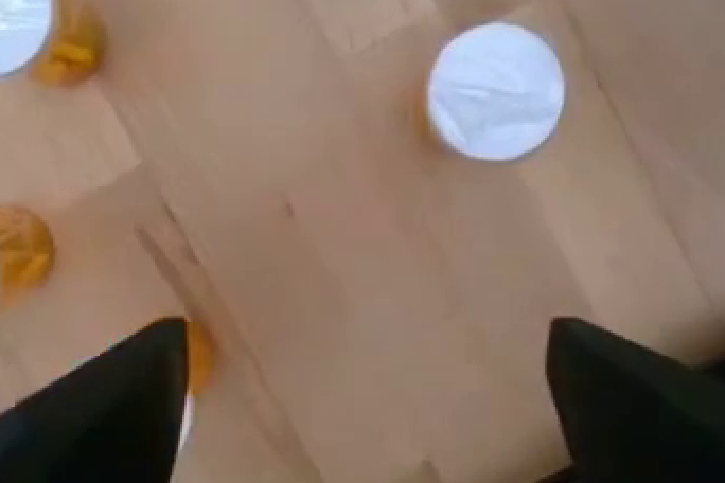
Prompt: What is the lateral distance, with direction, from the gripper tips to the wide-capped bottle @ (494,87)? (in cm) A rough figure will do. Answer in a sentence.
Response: It's 5 centimeters right.

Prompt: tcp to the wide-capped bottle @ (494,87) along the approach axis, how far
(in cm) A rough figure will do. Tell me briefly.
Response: About 13 centimeters, forward only.

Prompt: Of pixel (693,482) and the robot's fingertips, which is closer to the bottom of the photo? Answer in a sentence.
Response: Pixel (693,482) is closer to the bottom edge than the robot's fingertips.

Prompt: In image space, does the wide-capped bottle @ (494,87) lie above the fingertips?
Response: Yes.

